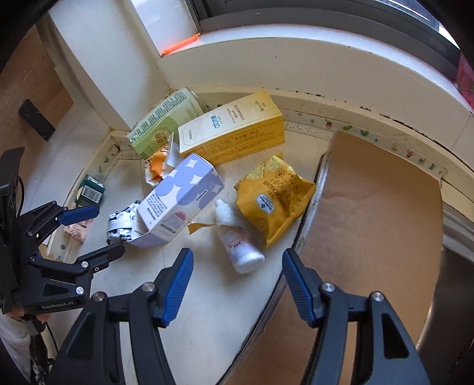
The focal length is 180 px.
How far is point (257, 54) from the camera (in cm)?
14.0
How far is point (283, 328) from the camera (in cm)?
10.7
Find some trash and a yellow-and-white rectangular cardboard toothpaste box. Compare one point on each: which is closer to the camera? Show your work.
Trash: pixel (272, 195), depth ≈ 12.8 cm
Yellow-and-white rectangular cardboard toothpaste box: pixel (246, 126), depth ≈ 15.3 cm
Depths: 12.8 < 15.3
Closer to the camera: trash
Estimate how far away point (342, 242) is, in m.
0.118
